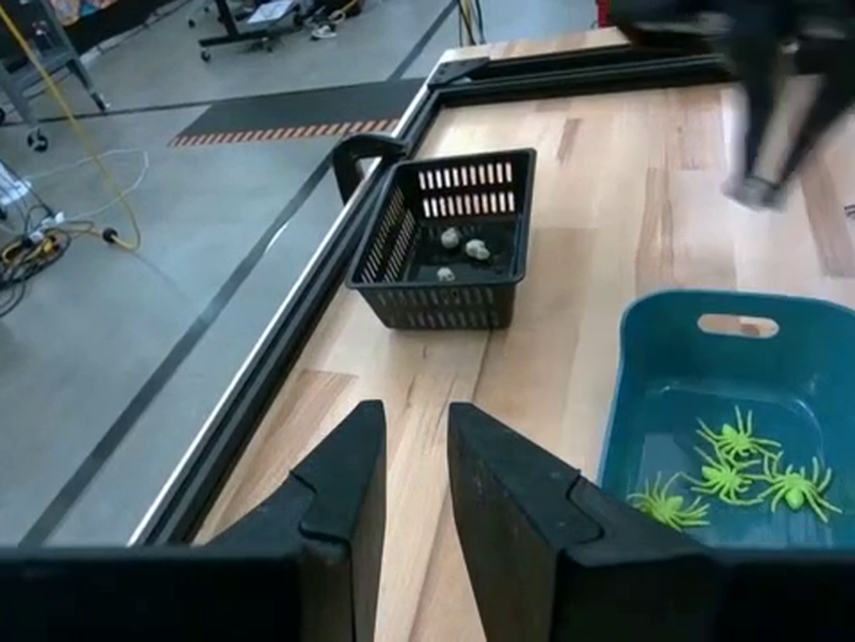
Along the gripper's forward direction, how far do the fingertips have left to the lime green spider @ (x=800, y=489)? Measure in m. around 0.115 m
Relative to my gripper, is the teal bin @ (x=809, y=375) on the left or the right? right
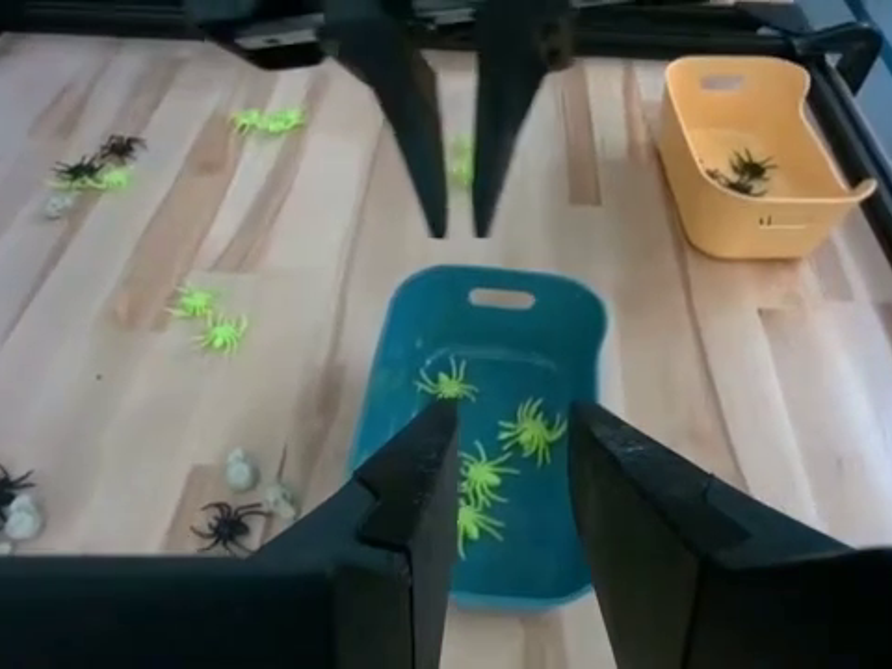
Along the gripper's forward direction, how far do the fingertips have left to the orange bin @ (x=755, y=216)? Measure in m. around 0.255 m
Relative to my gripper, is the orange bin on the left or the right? right
